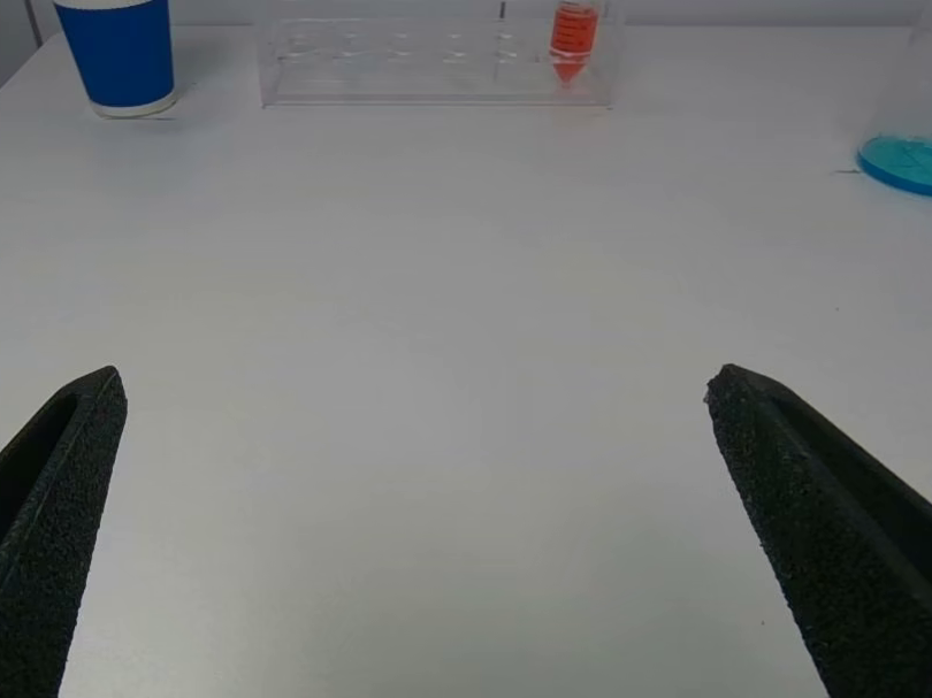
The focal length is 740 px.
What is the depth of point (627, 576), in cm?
24.1
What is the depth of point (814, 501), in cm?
9.1
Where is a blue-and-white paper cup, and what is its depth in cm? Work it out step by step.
Pixel: (142, 84)
Endpoints: (75, 60), (170, 52)
Size in the image = sqrt((170 - 75)^2 + (60 - 52)^2) = 95 px
True size: about 6.1 cm
Depth = focal length * true size / size in the image = 740 * 6.1 / 95 = 47.5 cm
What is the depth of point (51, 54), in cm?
61.3
